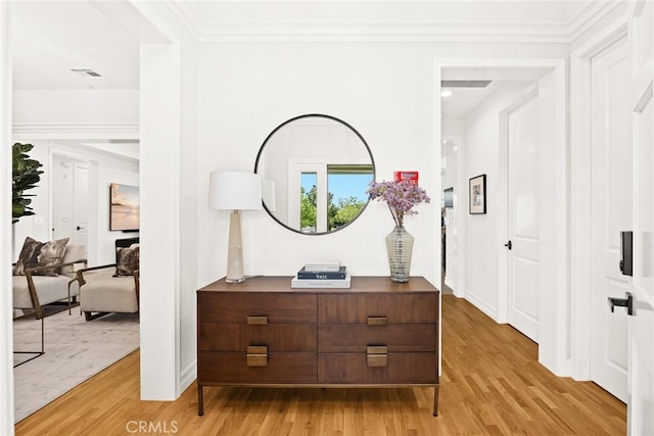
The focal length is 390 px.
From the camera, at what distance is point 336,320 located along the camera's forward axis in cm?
222

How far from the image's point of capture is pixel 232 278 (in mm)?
2471

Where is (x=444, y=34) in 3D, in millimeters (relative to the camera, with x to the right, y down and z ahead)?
(819, -1287, 2719)

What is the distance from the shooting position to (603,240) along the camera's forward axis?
8.34 ft

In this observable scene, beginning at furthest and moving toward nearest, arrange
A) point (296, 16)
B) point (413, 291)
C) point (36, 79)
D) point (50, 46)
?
point (36, 79) > point (50, 46) > point (296, 16) > point (413, 291)

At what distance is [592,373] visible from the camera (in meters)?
2.67

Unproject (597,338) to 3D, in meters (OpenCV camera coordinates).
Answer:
(1.82, 0.81, 2.61)

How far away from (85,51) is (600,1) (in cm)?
382

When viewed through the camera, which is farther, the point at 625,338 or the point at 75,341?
the point at 75,341

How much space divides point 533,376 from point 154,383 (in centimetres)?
257

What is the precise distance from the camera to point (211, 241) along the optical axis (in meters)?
2.77

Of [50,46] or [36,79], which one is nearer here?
[50,46]

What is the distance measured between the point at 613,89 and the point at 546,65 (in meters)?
0.48

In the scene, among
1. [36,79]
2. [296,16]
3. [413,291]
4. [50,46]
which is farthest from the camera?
[36,79]

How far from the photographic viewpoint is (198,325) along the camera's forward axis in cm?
224

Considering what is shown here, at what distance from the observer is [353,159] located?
9.08 ft

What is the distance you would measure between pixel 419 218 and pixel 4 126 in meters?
2.27

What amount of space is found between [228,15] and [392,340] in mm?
2401

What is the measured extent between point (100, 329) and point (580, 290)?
170 inches

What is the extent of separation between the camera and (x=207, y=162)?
2777 mm

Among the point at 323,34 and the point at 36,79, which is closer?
the point at 323,34

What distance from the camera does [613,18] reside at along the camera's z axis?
2328 millimetres

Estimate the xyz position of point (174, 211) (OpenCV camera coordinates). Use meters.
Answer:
(-0.95, -0.04, 2.41)
